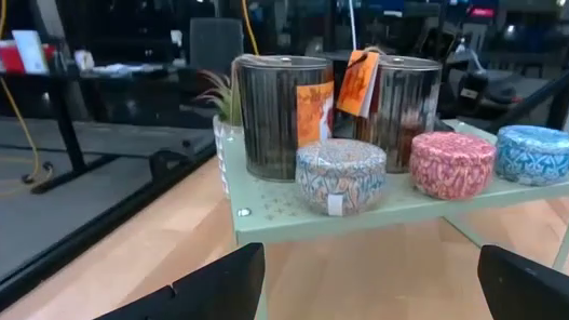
(1) From this vantage point, how far off is the round patterned candle tin seen at (340, 163) in cm? Just the number.
Solution: 21.7
(2) Lateral shift needed to align the end effector with the round patterned candle tin seen at (340, 163) in cm?
Solution: 0.9 to the left
